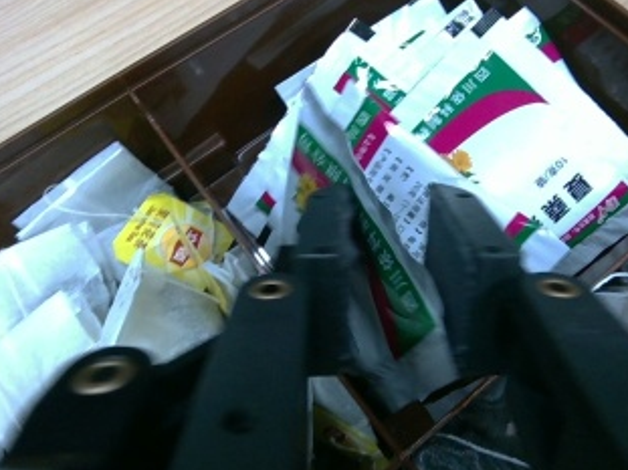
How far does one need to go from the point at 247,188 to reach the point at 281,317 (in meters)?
0.106

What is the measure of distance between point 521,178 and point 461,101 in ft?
0.098

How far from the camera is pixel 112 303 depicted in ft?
0.428

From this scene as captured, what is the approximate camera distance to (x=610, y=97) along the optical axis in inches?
5.26

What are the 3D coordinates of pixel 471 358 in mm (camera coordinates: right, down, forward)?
(31, 24, 84)

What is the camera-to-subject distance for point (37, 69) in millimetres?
221

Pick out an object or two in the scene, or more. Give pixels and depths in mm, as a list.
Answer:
- white sachet (386,267): 131 mm

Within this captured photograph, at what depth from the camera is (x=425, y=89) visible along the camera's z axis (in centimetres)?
13.5

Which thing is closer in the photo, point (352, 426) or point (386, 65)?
point (352, 426)

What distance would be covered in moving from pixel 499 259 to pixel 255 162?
4.84 inches

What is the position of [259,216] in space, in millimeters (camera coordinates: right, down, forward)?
(-20, -7, 166)

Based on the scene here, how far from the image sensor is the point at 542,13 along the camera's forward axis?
0.455 ft

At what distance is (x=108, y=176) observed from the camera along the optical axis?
0.143 metres

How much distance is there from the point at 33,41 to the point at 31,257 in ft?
0.492

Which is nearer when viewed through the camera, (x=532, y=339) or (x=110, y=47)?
(x=532, y=339)

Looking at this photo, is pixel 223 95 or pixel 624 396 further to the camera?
pixel 223 95

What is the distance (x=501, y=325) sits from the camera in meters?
0.079

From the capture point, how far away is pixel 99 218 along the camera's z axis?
142mm
